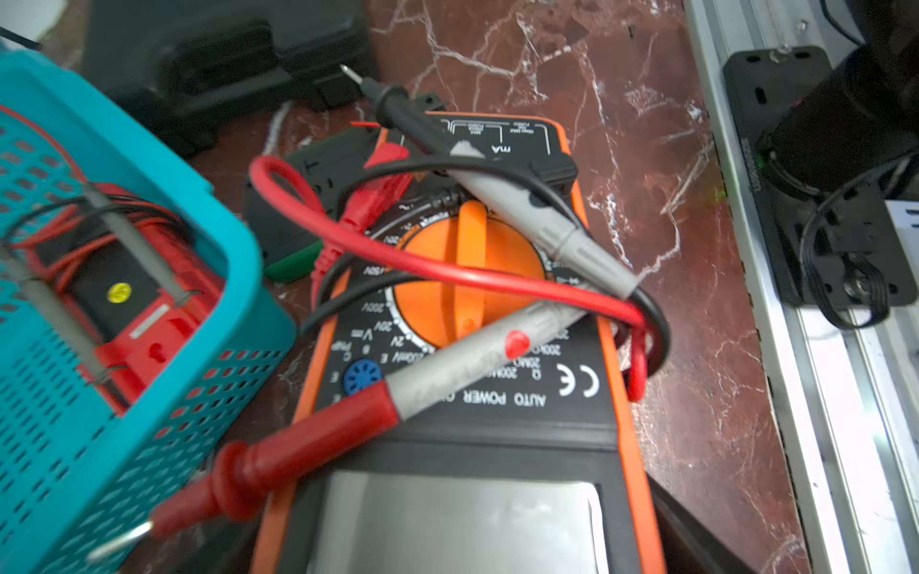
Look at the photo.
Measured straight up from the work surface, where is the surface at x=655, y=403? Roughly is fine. Its height is 0 mm.
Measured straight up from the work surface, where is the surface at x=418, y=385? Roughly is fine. Its height is 158 mm.
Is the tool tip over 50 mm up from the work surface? yep
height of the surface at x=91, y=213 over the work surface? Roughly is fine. Its height is 68 mm.
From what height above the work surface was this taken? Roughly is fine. It's 227 mm up.
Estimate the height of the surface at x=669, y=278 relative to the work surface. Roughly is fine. It's 0 mm up.
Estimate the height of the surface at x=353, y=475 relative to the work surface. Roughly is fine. Its height is 155 mm.
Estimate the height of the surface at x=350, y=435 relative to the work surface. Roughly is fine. It's 160 mm up.
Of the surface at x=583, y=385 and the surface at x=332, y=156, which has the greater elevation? The surface at x=583, y=385 is higher.
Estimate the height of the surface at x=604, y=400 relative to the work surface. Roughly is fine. It's 146 mm up.
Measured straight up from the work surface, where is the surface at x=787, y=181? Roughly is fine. Its height is 18 mm.
